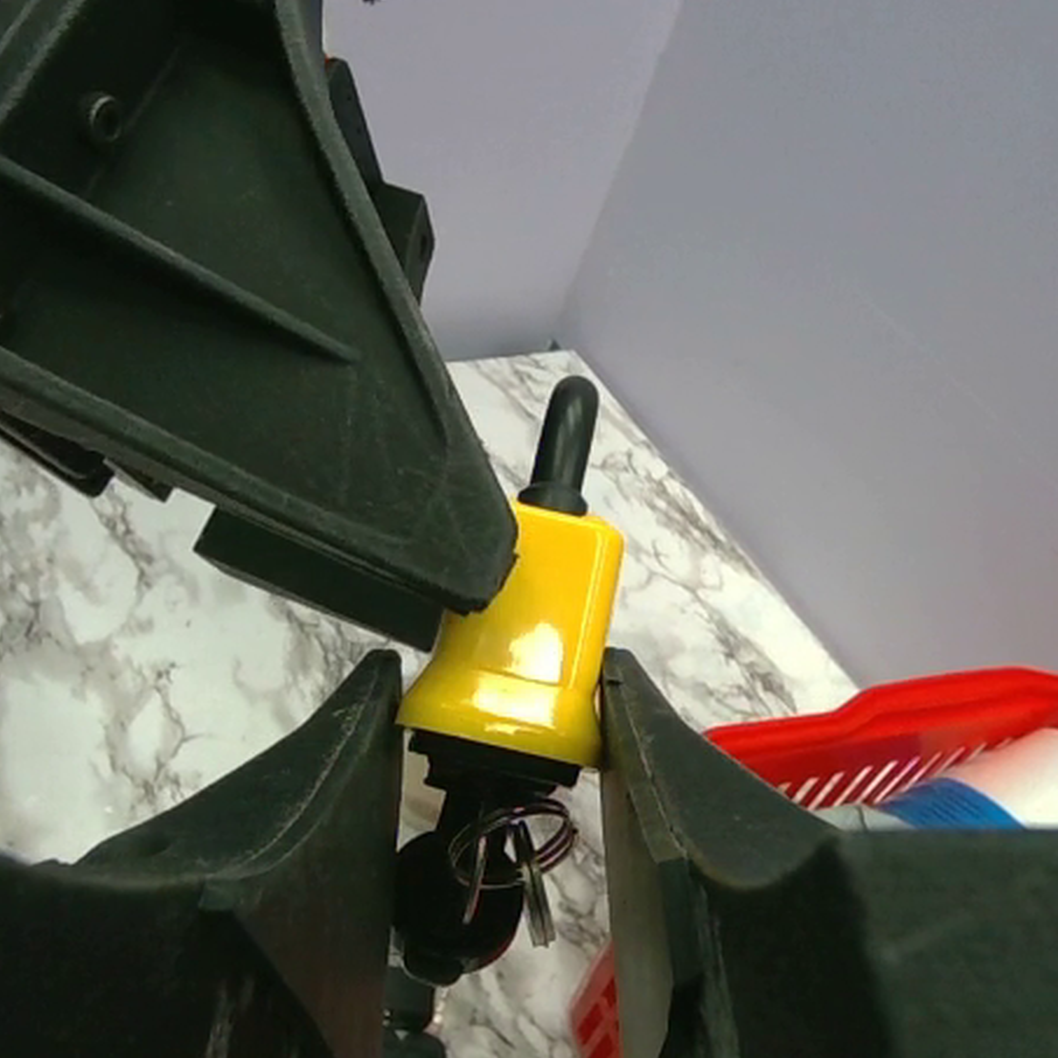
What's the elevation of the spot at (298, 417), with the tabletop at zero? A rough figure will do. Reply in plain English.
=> Relative to the tabletop, the height of the spot at (298, 417) is 17 in.
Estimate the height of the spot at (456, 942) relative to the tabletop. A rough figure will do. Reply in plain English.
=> Measured up from the tabletop, the spot at (456, 942) is at 15 in.
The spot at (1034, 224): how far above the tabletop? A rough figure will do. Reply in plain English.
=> Relative to the tabletop, the height of the spot at (1034, 224) is 14 in.
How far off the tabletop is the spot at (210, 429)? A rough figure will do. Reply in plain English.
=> Measured up from the tabletop, the spot at (210, 429) is at 17 in.
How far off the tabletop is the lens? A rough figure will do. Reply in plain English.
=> The camera is 20 in above the tabletop.
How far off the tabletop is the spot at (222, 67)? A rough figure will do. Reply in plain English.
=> Measured up from the tabletop, the spot at (222, 67) is at 18 in.
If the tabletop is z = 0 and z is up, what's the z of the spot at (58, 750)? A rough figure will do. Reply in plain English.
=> The spot at (58, 750) is 0 in above the tabletop.
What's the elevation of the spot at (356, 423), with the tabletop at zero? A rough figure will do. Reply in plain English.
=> Relative to the tabletop, the height of the spot at (356, 423) is 17 in.
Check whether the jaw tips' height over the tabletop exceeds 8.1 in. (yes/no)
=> yes
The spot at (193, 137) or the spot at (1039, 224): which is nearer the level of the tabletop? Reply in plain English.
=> The one that's lower is the spot at (1039, 224).
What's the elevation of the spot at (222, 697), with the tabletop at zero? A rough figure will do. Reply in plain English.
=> The spot at (222, 697) is 0 in above the tabletop.
